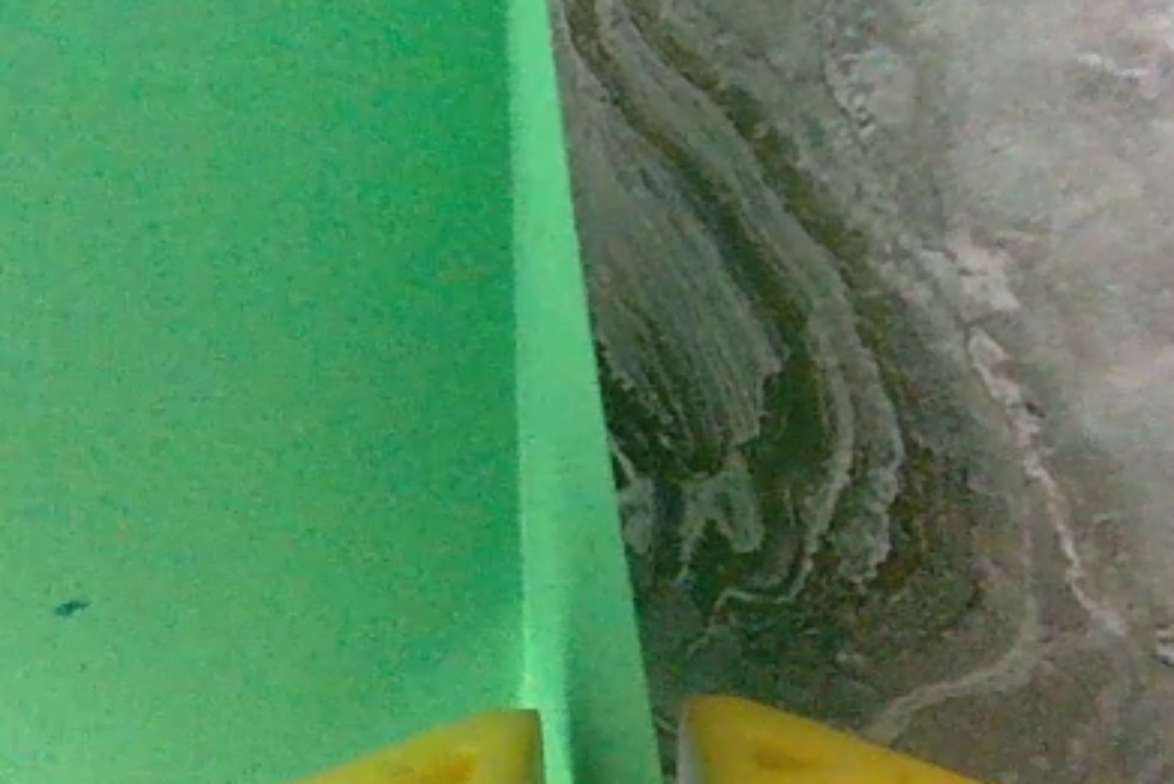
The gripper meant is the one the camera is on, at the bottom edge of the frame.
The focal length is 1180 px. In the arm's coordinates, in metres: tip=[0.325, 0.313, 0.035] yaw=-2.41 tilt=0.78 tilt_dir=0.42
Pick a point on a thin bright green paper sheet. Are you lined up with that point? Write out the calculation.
Thin bright green paper sheet: pixel (112, 340)
Spot straight below the gripper: (742, 675)
Offset right in the image ≈ -0.050 m
Offset up in the image ≈ 0.029 m
Image right, in the arm's axes = (cos(yaw), sin(yaw)) = (cos(-2.41), sin(-2.41)) = (-0.744, -0.668)
Image up, in the arm's axes = (-sin(yaw), cos(yaw)) = (0.668, -0.744)
Move = offset right × image right + offset up × image up = -0.050 × (-0.744, -0.668) + 0.029 × (0.668, -0.744) = (0.057, 0.012) m
Goal = tip + move = (0.325, 0.313) + (0.057, 0.012) = (0.382, 0.325) m
Length of the move = √(0.057² + 0.012²) = 0.058 m
Lined up (within 0.02 m)? 0.058 ≥ 0.02, so no
